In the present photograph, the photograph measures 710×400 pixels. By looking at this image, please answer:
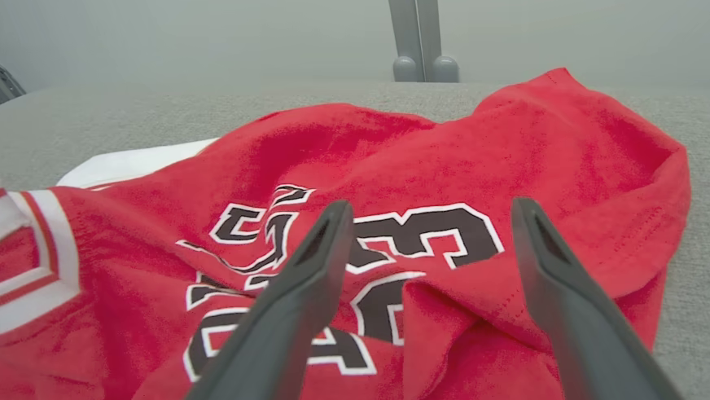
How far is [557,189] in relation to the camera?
0.19m

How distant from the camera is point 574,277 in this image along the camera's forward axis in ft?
0.24

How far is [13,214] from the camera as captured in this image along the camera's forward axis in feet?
0.59

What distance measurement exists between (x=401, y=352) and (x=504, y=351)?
0.113ft

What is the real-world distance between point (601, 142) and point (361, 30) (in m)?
0.49

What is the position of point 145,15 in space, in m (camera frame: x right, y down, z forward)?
(-0.371, -0.331, 0.750)

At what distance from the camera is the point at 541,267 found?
0.08m

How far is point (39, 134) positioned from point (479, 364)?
418mm

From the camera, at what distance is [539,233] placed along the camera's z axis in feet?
0.29

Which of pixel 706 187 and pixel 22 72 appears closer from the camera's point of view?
pixel 706 187

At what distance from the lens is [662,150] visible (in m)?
0.18

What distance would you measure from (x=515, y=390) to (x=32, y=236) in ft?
0.65

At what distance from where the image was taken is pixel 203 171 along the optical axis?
230mm

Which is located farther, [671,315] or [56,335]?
[56,335]

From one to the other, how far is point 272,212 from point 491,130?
0.13m

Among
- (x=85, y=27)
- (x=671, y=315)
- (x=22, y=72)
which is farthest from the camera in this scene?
(x=22, y=72)

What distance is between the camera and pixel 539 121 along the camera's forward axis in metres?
0.22

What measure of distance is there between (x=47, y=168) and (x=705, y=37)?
27.78 inches

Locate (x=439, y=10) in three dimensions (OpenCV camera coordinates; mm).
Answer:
(119, -270, 548)

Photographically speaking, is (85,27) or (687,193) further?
(85,27)

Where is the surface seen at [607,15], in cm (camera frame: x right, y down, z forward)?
(32.5, -24.0, 46.3)

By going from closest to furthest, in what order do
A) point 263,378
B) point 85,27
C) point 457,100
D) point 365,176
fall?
point 263,378, point 365,176, point 457,100, point 85,27

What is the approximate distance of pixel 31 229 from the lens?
18.4 centimetres
